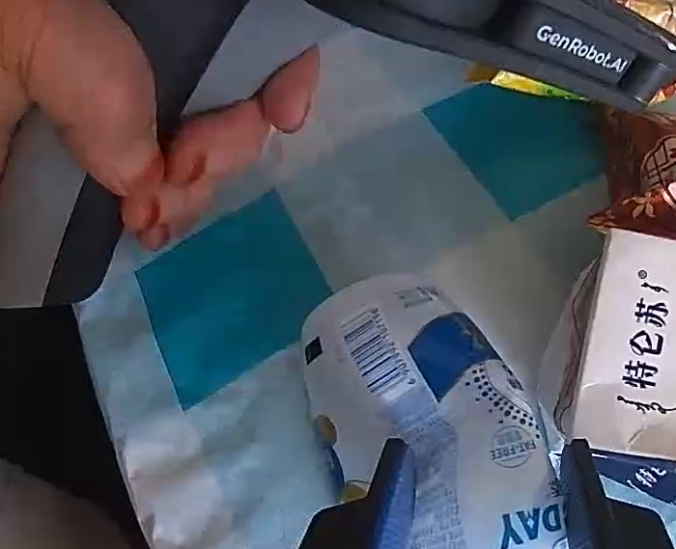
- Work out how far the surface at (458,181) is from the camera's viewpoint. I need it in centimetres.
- Depth: 18.4 centimetres.
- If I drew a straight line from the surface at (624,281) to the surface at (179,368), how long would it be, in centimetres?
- 12.7 centimetres
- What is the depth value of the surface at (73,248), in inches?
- I'd say 5.8 inches.
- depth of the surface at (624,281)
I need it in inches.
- Around 4.8 inches.
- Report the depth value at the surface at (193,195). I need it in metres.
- 0.146 metres or so.
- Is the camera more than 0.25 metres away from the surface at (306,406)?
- no
